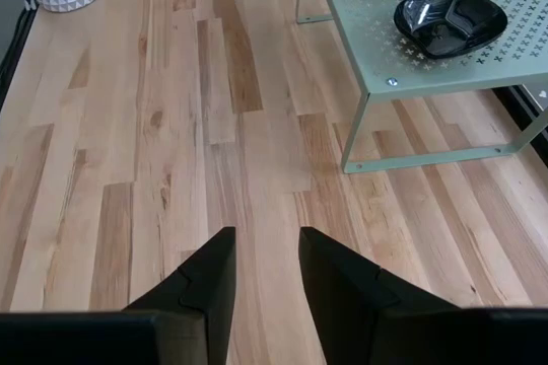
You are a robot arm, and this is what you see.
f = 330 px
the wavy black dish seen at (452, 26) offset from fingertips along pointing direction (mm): 223
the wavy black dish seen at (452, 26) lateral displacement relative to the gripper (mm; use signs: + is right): +175
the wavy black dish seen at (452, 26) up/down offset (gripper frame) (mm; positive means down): -83
